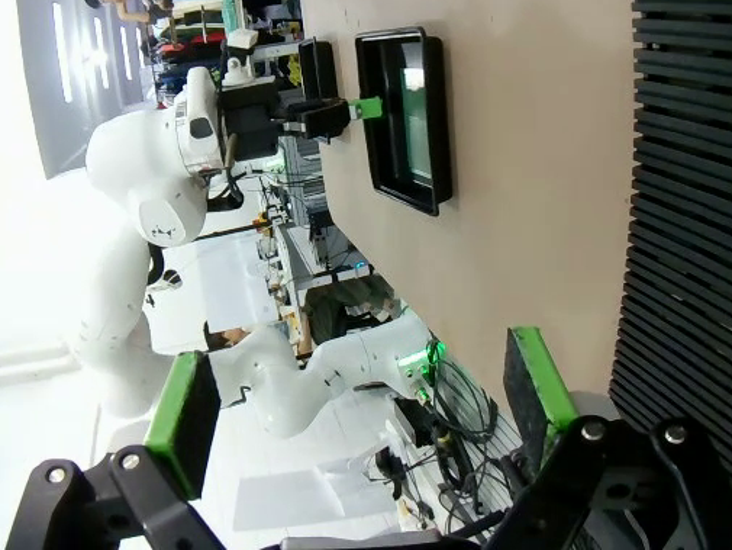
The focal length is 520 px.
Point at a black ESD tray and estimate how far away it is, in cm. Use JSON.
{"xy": [400, 63], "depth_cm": 58.1}
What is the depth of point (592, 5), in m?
0.289
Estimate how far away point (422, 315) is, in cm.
70.3
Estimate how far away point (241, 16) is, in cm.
227.8
